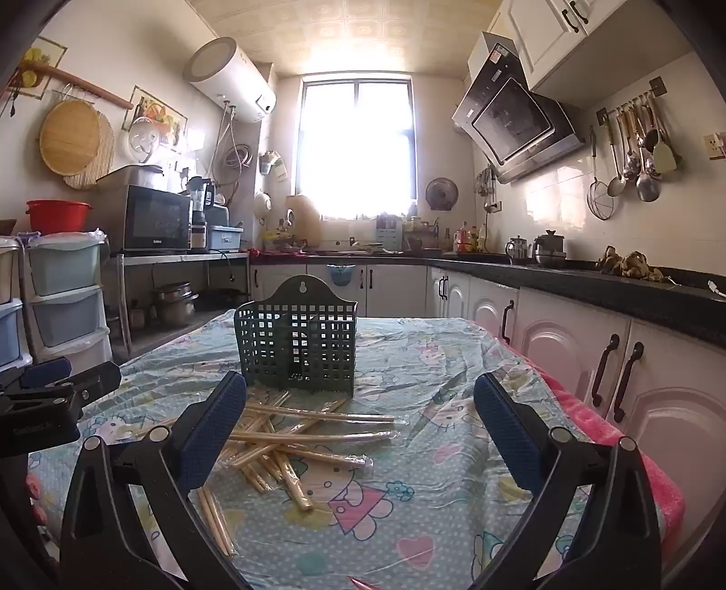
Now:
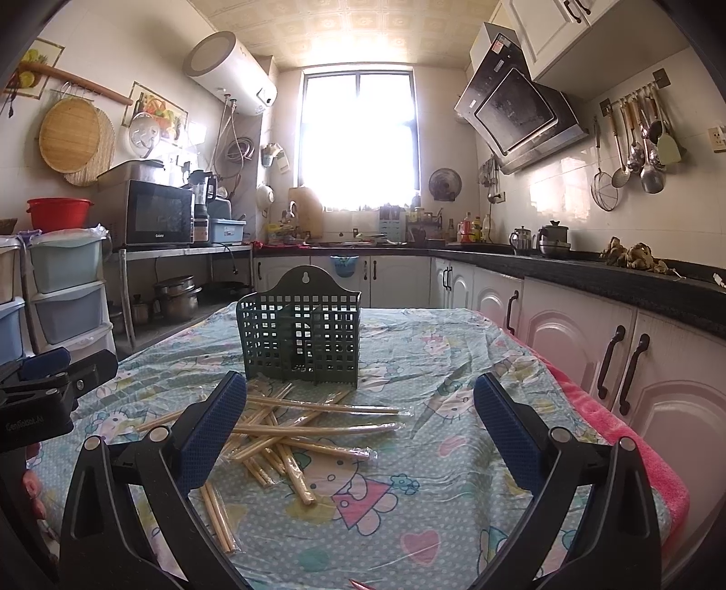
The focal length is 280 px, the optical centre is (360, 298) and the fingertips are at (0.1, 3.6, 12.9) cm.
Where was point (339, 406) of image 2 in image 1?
[335, 414]
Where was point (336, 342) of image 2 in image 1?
[332, 351]
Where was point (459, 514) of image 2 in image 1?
[453, 520]
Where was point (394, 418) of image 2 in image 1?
[389, 426]
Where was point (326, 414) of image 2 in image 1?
[322, 422]
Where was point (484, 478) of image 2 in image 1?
[478, 485]
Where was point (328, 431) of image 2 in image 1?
[324, 438]
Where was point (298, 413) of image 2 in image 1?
[295, 421]
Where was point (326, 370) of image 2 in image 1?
[322, 378]
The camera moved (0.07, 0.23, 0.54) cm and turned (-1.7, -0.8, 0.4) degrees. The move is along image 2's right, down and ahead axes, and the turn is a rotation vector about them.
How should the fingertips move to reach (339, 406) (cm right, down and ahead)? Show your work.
Same point in image 1: (335, 414)
Lens distortion: small
Corrected for the turn = (335, 414) rotated by (1.7, 0.8, -0.4) degrees = (340, 404)
Disparity in y = 404 - 406 = -2 px, too small to triangulate
Depth by eye: about 30.9 cm
Right of the camera: about -2.5 cm
Down from the camera: about 12.6 cm
Offset = (right, down, depth) - fingertips = (-2.5, 12.6, 30.9) - (0.1, 3.6, 12.9) = (-2.6, 9.0, 18.0) cm
Between the fingers? no
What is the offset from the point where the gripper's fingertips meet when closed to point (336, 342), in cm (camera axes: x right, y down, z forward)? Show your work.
Same point in image 1: (332, 351)
Lens distortion: small
Corrected for the turn = (332, 351) rotated by (1.7, 0.8, -0.4) degrees = (336, 343)
Disparity in y = 343 - 342 = 1 px, too small to triangulate
Depth by eye: about 37.3 cm
Right of the camera = (x - centre x) * depth / focal length = (336 - 360) * 37.3 / 280 = -3.2 cm
Down from the camera = (y - centre y) * depth / focal length = (342 - 298) * 37.3 / 280 = 5.9 cm
Offset = (right, down, depth) - fingertips = (-3.2, 5.9, 37.3) - (0.1, 3.6, 12.9) = (-3.3, 2.3, 24.4) cm
Between the fingers? no
